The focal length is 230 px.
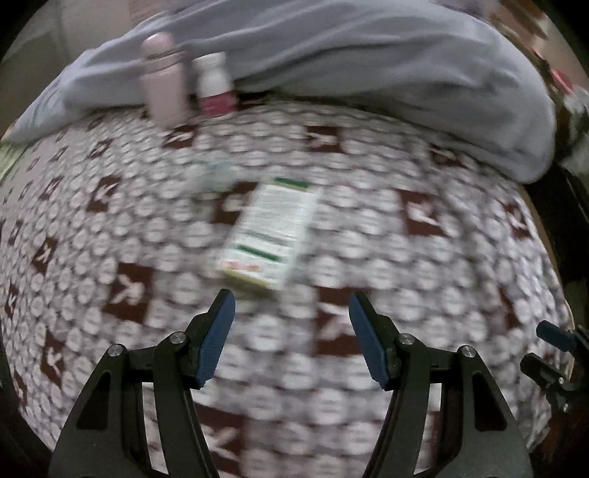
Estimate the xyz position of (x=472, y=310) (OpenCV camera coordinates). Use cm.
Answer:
(17.0, 6.7, 15.5)

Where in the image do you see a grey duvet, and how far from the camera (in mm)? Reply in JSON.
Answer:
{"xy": [368, 55], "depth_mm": 194}

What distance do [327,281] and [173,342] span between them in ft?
0.441

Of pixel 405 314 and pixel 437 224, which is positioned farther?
pixel 437 224

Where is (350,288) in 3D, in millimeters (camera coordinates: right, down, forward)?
(48, 40, 179)

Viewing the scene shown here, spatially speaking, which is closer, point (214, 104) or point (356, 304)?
point (356, 304)

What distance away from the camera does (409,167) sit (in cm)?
24.5

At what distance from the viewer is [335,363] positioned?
14.8 cm

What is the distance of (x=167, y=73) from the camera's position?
0.224 m

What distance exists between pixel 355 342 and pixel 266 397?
0.078m

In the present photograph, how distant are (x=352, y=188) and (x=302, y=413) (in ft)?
0.704

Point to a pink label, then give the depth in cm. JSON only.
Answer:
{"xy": [219, 104], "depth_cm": 27.5}

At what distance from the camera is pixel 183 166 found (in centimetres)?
24.5

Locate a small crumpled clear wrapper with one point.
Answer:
(217, 173)

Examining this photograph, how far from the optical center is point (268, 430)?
0.118 meters

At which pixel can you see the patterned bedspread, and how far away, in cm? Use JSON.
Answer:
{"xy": [423, 257], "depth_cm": 19.0}

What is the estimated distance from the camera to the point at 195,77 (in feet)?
0.837

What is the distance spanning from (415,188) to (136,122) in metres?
0.467

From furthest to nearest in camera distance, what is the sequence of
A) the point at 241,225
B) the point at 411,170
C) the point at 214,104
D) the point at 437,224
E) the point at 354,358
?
the point at 214,104, the point at 411,170, the point at 437,224, the point at 241,225, the point at 354,358

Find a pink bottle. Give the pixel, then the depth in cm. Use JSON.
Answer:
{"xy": [162, 79], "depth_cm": 22.6}

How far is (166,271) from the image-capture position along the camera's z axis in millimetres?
183

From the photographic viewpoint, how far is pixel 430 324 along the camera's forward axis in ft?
0.512
